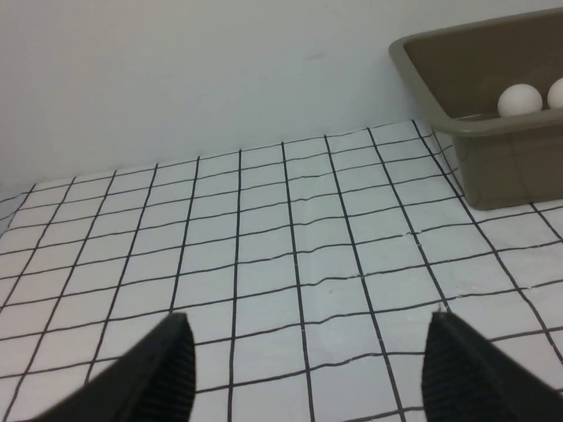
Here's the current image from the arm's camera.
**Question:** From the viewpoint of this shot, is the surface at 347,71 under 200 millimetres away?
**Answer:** No

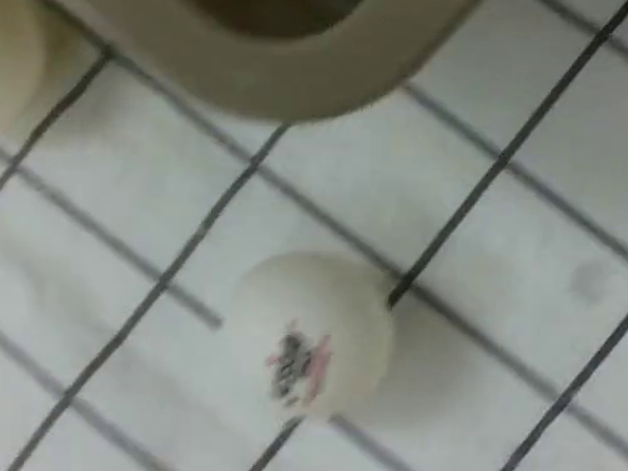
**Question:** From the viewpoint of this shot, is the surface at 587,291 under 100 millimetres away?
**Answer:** No

